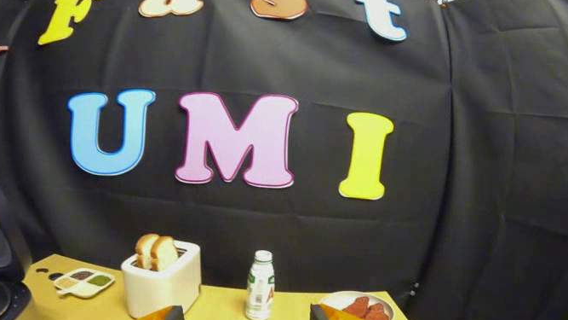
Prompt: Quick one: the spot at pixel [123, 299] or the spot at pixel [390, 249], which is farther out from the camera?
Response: The spot at pixel [390, 249].

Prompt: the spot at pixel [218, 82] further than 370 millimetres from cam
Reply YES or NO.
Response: YES.

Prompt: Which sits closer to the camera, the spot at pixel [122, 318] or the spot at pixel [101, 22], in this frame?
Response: The spot at pixel [122, 318].

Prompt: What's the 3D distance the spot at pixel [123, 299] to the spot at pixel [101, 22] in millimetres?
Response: 1116 millimetres.

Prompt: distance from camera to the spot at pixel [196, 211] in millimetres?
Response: 847 millimetres.

